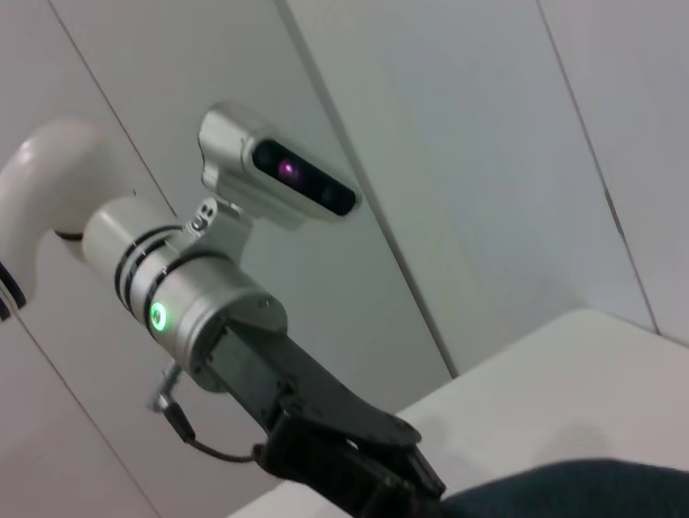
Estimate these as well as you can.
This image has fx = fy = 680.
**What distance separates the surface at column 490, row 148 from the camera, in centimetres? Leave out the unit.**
73.8

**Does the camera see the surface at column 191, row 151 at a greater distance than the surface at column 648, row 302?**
yes

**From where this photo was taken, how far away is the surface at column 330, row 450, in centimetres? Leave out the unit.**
30.0

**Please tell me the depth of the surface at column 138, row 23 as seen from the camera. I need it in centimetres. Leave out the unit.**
123.7

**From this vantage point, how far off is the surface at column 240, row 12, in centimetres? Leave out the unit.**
124.8

